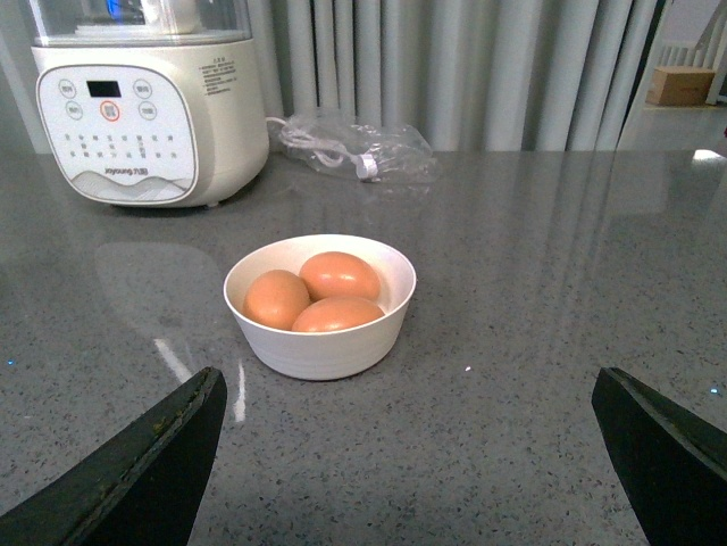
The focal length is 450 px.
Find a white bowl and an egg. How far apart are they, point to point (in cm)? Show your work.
White bowl: at (326, 355), depth ≈ 24.5 cm
Egg: at (334, 313), depth ≈ 25.3 cm
Difference in the image plane ≈ 2.3 cm
Depth difference = 25.3 − 24.5 = 0.8 cm
Straight-line distance = √(difference in the image plane² + depth difference²) = √(2.3² + 0.8²) = 2.4 cm
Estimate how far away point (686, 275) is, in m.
0.372
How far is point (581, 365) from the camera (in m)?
0.279
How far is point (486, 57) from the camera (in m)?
0.675
